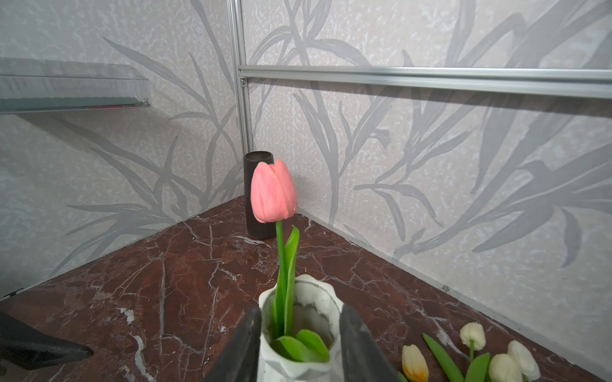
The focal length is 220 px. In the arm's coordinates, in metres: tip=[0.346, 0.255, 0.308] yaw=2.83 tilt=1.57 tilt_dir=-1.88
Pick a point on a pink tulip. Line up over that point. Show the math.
Pink tulip: at (273, 188)
Where the gripper would land: below the picture
Offset right in the picture ≈ -0.017 m
Offset up in the picture ≈ 0.084 m
Picture right, in the arm's axes = (cos(yaw), sin(yaw)) = (cos(2.83), sin(2.83)) = (-0.952, 0.307)
Picture up, in the arm's axes = (-sin(yaw), cos(yaw)) = (-0.307, -0.952)
Move = offset right × picture right + offset up × picture up = -0.017 × (-0.952, 0.307) + 0.084 × (-0.307, -0.952) = (-0.010, -0.085) m
Goal = tip + move = (0.346, 0.255) + (-0.010, -0.085) = (0.336, 0.170) m
Distance to move = √((-0.010)² + (-0.085)²) = 0.086 m
Lined up to begin with (within 0.02 m)? 0.086 ≥ 0.02, so no
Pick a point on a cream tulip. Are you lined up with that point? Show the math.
Cream tulip: at (413, 360)
Where the gripper would land: below the picture
Offset right in the picture ≈ 0.181 m
Offset up in the picture ≈ 0.121 m
Picture right, in the arm's axes = (cos(yaw), sin(yaw)) = (cos(2.83), sin(2.83)) = (-0.952, 0.307)
Picture up, in the arm's axes = (-sin(yaw), cos(yaw)) = (-0.307, -0.952)
Move = offset right × picture right + offset up × picture up = 0.181 × (-0.952, 0.307) + 0.121 × (-0.307, -0.952) = (-0.209, -0.060) m
Goal = tip + move = (0.346, 0.255) + (-0.209, -0.060) = (0.137, 0.195) m
Distance to move = √((-0.209)² + (-0.060)²) = 0.217 m
Lined up (within 0.02 m)? 0.217 ≥ 0.02, so no
